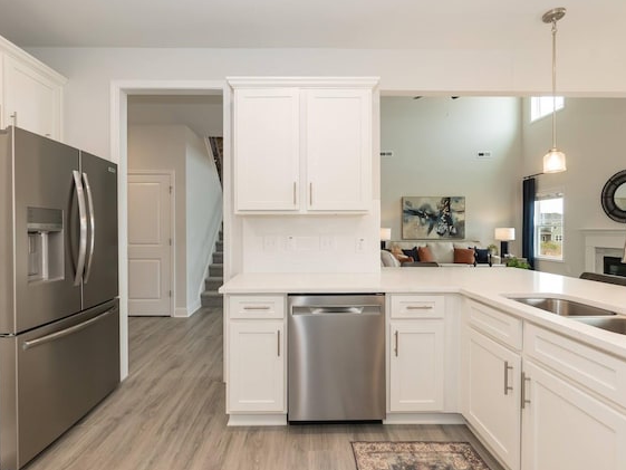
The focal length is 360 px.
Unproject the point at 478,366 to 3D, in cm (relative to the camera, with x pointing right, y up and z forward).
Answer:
(93, -74, 209)

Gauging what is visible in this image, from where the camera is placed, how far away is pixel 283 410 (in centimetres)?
225

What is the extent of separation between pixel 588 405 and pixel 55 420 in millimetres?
2540

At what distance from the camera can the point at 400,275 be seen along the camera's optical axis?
9.26 ft

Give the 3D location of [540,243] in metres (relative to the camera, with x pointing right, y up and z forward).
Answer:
(4.95, -0.19, 8.08)

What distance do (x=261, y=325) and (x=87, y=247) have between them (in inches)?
46.9

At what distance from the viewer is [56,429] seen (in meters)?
2.00

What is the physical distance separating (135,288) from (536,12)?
17.1ft

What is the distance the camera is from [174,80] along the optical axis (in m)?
2.89

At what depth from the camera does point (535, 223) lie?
8230 mm

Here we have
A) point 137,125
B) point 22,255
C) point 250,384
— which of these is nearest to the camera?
point 22,255

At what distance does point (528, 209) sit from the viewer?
8272 mm

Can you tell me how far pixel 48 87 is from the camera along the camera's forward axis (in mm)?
2634

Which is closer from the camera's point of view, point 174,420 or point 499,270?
point 174,420

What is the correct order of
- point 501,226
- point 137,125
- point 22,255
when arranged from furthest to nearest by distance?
point 501,226, point 137,125, point 22,255

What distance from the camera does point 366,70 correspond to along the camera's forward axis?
2961 millimetres

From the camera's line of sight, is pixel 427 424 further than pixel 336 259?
No

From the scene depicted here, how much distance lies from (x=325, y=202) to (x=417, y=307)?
942 millimetres

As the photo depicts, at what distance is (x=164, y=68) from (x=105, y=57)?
0.48m

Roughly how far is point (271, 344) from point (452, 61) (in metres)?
2.62

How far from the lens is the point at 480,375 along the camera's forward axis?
206cm

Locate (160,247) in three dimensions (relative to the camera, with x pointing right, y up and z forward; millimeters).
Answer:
(-2158, -173, 5049)

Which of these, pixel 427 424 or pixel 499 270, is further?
pixel 499 270
